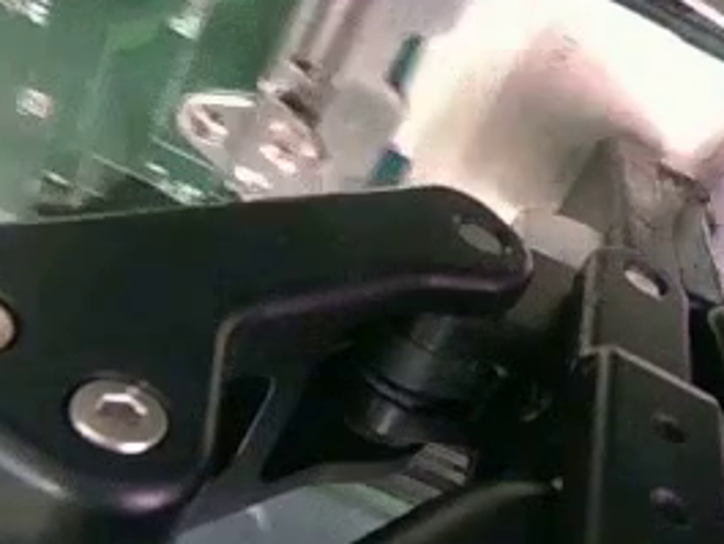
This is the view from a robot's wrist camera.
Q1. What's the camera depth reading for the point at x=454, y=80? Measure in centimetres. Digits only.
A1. 15.5

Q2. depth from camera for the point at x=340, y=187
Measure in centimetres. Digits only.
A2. 17.0

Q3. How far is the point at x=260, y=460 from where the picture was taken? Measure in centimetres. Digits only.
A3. 10.5

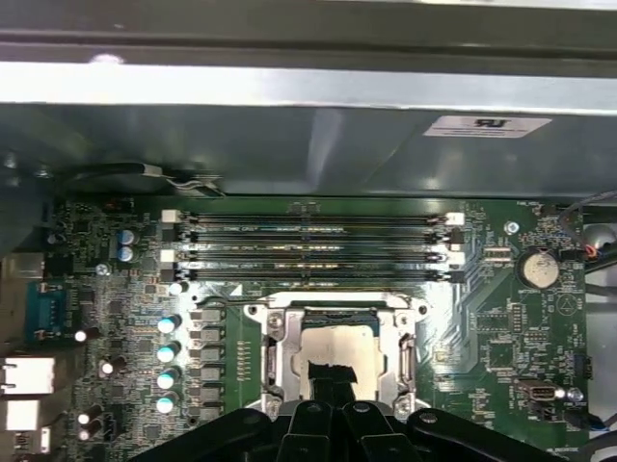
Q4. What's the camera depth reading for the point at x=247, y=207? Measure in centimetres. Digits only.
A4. 21.5

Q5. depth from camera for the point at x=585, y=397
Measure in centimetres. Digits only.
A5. 21.6

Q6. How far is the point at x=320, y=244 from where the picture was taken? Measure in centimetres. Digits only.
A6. 21.4

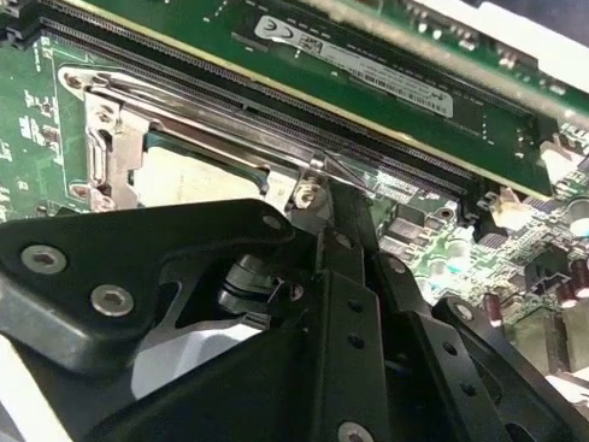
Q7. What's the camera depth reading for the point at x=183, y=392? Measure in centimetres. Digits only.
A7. 6.9

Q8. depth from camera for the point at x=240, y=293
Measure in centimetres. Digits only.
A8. 11.2

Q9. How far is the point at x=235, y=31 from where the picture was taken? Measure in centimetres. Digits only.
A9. 10.1

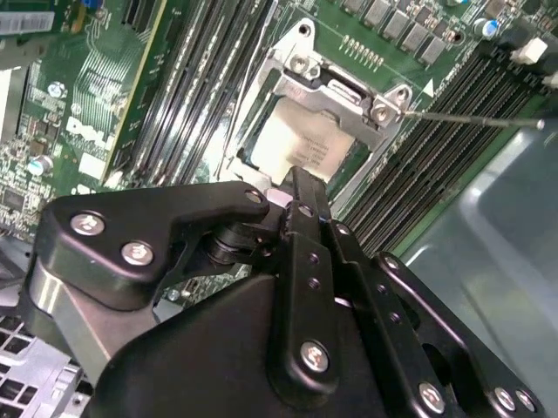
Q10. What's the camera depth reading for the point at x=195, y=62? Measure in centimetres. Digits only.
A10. 16.2

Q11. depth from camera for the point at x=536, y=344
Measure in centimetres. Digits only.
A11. 12.5

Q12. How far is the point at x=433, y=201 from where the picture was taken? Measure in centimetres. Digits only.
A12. 19.5

